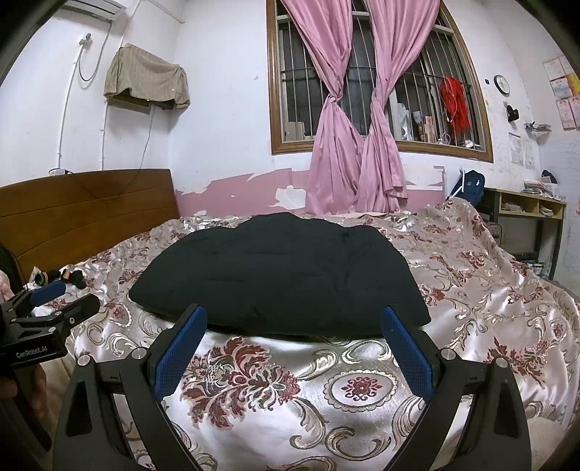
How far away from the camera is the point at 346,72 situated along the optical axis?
4.068ft

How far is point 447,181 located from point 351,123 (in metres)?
0.798

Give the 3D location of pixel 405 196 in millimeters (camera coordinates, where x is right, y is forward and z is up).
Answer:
(750, 1325, 334)

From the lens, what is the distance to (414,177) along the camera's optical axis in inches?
51.94

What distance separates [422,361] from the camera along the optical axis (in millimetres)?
65

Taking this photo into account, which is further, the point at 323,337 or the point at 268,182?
the point at 268,182

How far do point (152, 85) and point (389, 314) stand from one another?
6.454ft

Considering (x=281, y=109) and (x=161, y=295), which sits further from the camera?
(x=281, y=109)

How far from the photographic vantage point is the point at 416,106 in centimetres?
122.1

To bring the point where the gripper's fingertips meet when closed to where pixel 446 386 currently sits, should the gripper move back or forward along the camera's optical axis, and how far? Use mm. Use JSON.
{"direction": "back", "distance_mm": 79}

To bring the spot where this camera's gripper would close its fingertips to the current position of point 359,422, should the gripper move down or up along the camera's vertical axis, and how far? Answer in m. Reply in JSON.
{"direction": "down", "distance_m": 0.151}

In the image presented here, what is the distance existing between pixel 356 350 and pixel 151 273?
1.323 ft

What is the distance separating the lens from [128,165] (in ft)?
3.959

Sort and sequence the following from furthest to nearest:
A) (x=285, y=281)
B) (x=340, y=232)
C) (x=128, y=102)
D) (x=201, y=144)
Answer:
(x=201, y=144)
(x=128, y=102)
(x=340, y=232)
(x=285, y=281)

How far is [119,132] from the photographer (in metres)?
1.068

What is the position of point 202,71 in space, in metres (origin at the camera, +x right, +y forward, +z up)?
(-0.779, 1.384, 1.534)

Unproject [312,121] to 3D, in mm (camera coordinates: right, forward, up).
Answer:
(147, 1437, 912)

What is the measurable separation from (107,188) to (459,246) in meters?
1.893

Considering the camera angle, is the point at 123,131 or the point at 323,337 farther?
the point at 123,131

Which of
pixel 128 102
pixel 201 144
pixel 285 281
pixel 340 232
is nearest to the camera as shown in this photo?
pixel 285 281

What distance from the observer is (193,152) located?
1.594m

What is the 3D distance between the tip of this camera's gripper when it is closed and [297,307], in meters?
0.177

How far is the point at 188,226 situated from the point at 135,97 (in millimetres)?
1079

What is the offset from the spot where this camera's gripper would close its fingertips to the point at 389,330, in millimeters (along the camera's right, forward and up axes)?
(47, -32, -4)

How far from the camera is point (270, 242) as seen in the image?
16.05 inches

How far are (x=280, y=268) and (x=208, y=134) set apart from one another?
64.86 inches

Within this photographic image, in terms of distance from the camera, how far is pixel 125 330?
12.75 inches
